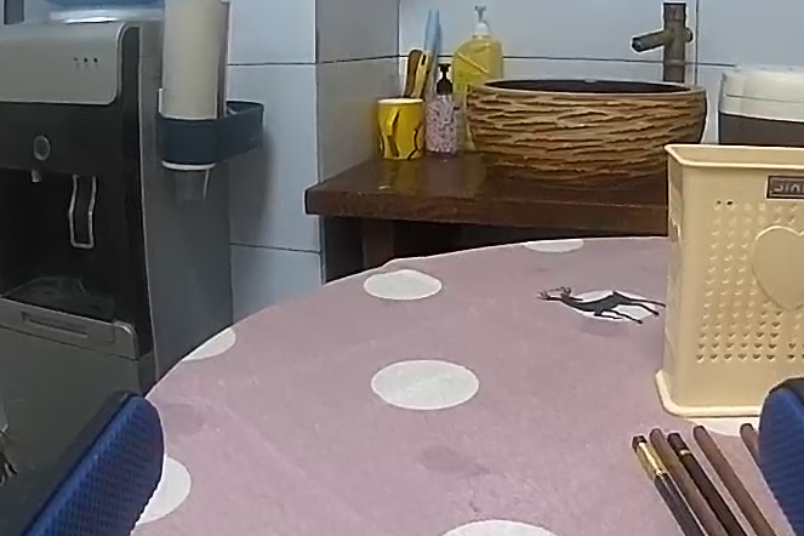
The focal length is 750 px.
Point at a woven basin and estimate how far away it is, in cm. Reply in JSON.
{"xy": [563, 127], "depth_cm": 102.1}
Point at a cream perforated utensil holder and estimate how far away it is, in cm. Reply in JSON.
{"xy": [777, 237], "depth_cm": 39.0}
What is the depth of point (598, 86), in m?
1.30
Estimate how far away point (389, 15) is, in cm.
141.3
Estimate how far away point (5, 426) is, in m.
1.03
